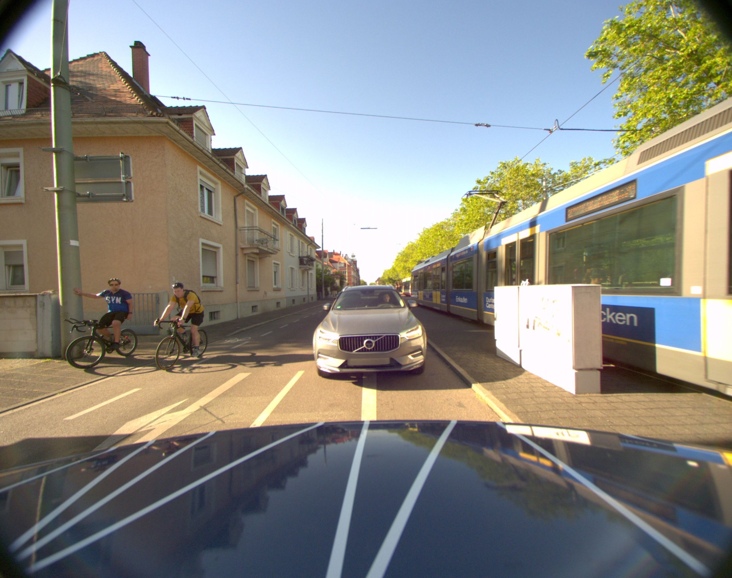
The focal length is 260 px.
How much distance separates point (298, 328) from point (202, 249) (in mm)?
5554

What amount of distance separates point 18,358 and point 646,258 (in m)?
11.8

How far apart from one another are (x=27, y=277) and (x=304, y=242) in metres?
20.8

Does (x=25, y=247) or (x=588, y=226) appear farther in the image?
(x=25, y=247)

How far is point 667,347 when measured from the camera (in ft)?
10.1

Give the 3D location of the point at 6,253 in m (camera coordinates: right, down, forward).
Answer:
(-13.26, -1.43, 9.43)

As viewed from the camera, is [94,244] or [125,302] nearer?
[125,302]

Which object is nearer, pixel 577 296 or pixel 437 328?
pixel 577 296

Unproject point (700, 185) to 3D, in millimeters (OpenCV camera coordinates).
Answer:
(3590, -1141, 2768)

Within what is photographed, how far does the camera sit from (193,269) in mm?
10647

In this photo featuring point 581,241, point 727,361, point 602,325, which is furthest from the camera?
point 581,241

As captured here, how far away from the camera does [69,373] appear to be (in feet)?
17.6

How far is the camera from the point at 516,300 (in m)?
4.45

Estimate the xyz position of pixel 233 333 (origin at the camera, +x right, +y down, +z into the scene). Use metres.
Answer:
(-5.36, 1.67, 10.27)

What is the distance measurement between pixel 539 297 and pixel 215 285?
1323cm

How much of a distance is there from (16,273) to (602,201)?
58.7 ft

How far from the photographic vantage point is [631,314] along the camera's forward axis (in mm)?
3465

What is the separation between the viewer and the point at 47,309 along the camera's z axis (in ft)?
19.0

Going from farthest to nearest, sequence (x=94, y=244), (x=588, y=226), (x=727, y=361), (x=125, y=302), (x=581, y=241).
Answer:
(x=94, y=244) → (x=581, y=241) → (x=125, y=302) → (x=588, y=226) → (x=727, y=361)

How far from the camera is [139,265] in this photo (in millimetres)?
9214

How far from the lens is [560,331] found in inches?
134

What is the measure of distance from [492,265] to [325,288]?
34168 millimetres

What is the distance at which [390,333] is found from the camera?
4.05 metres
